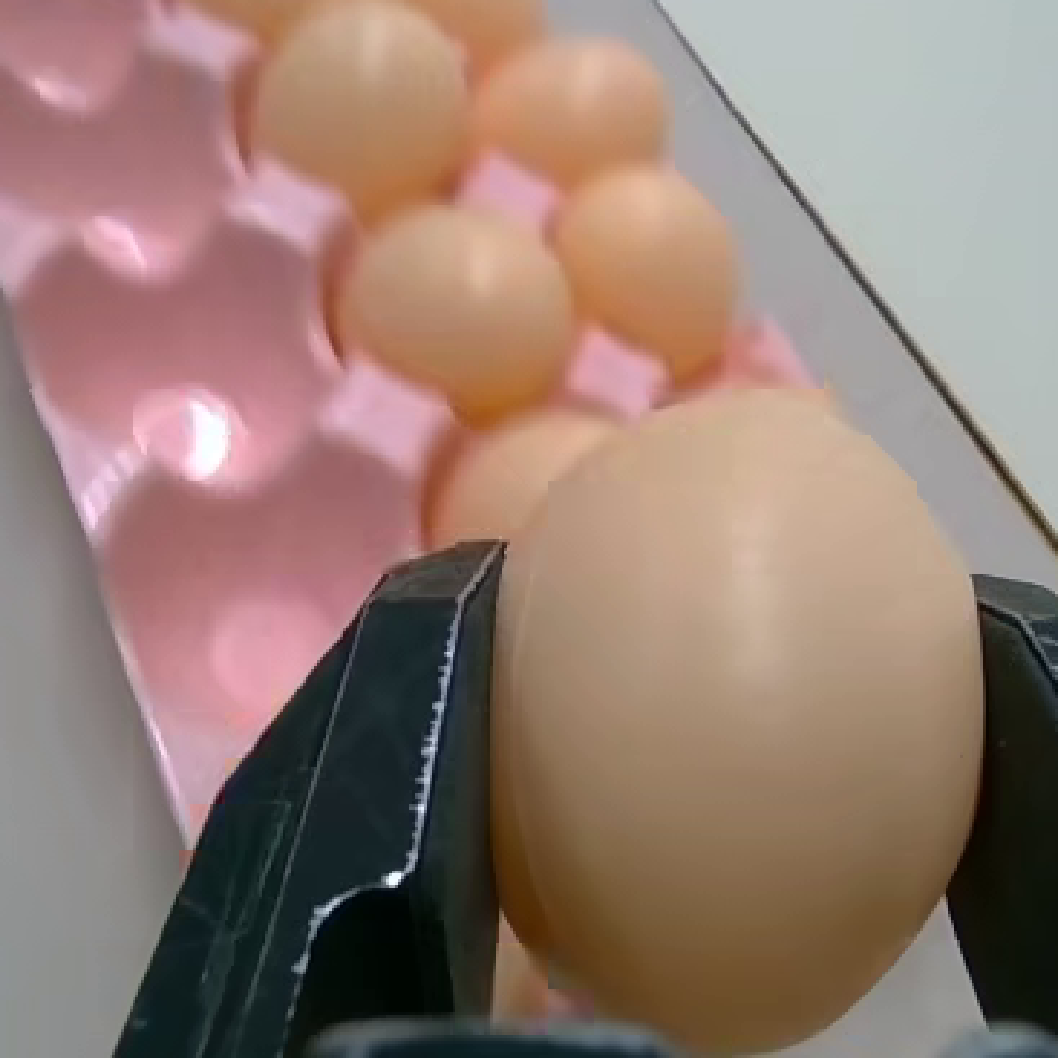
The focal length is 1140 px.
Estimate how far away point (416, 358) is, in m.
0.183
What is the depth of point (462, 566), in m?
0.092
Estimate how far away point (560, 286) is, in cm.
19.7
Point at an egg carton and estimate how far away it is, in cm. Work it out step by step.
Location: (246, 468)
Edges: (26, 374), (347, 263)
Apparent span = √((347 − 26)² + (374 − 263)²) = 340 px
Actual span ≈ 5.5 cm
Depth = focal length × actual span ÷ apparent span = 1140 × 5.5 ÷ 340 = 18.4 cm
